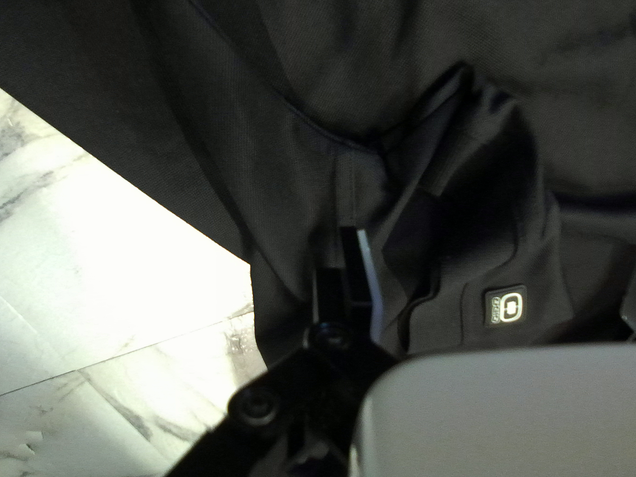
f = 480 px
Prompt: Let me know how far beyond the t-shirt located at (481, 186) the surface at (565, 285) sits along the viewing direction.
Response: 45 millimetres

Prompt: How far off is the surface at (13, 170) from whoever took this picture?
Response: 201 millimetres

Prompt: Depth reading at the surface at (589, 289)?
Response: 261 millimetres

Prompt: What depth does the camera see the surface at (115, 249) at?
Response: 228 millimetres

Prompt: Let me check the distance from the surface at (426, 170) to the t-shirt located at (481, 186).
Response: 27 millimetres

